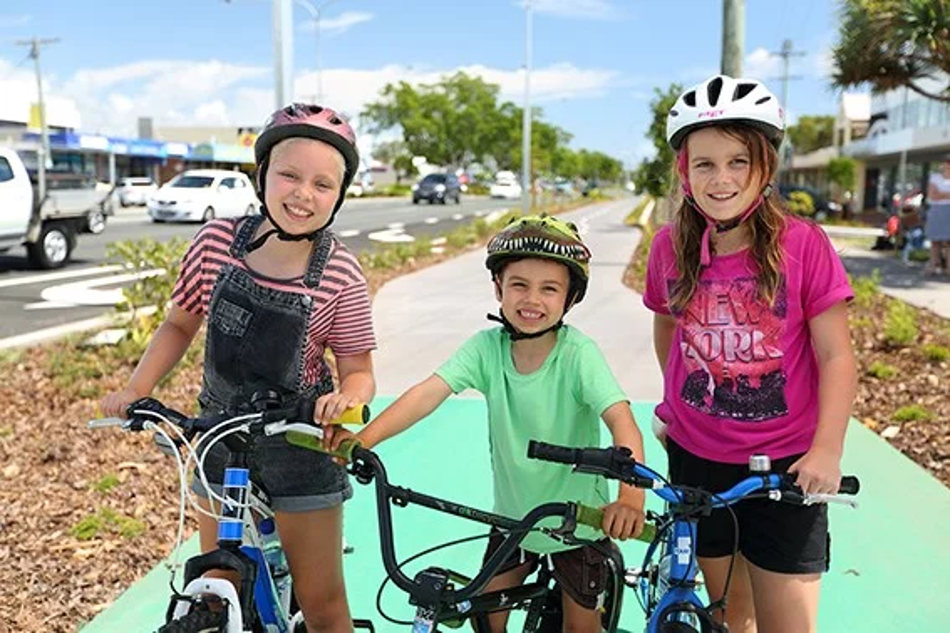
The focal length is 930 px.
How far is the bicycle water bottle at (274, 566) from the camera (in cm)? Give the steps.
Edges: (261, 520), (291, 612)
Actual size ≈ 26.7 cm
Size in the image = √((291 - 261)² + (612 - 520)²) = 97 px
Depth = focal length · actual size / size in the image = 930 · 26.7 / 97 = 256.0 cm
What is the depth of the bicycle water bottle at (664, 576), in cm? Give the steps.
Edges: (664, 555), (662, 595)
Actual size ≈ 9.5 cm
Size in the image = √((664 - 662)² + (595 - 555)²) = 40 px
Depth = focal length · actual size / size in the image = 930 · 9.5 / 40 = 220.9 cm
